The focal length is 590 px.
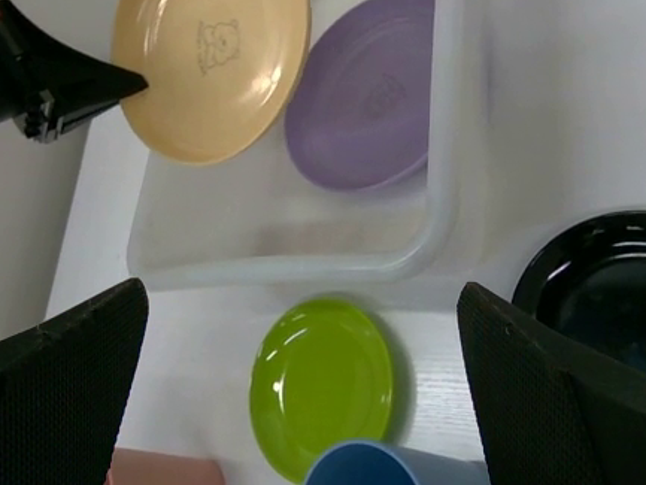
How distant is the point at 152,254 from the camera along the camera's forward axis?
51.0 centimetres

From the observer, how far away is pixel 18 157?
88.3 centimetres

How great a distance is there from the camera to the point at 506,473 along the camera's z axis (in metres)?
0.114

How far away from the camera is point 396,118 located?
20.52 inches

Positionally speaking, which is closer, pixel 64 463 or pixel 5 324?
pixel 64 463

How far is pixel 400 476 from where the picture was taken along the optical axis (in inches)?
14.54

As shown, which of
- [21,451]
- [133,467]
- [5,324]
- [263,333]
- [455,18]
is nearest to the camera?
[21,451]

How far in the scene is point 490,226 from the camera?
1.457 feet

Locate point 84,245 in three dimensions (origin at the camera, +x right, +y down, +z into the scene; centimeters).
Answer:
(-33.7, 0.4, 82.4)

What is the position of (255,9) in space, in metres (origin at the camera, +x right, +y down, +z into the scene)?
(-0.050, -0.172, 0.424)

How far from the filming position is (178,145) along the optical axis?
0.457 meters

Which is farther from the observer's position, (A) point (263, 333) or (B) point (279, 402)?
(A) point (263, 333)

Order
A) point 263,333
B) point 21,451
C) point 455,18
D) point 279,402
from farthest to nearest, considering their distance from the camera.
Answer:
point 263,333 > point 279,402 > point 455,18 > point 21,451

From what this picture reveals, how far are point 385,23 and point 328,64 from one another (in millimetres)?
67

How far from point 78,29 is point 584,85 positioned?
0.683 meters

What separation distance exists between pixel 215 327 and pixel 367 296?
189 millimetres

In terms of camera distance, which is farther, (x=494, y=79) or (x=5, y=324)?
(x=5, y=324)

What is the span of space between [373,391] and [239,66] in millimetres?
270

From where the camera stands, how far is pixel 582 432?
3.13 inches

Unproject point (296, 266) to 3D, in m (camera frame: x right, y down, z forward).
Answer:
(-0.018, 0.015, 0.385)

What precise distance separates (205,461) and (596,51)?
0.477m

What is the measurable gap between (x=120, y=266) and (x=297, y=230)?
0.302m

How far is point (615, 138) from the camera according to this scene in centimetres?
40.1
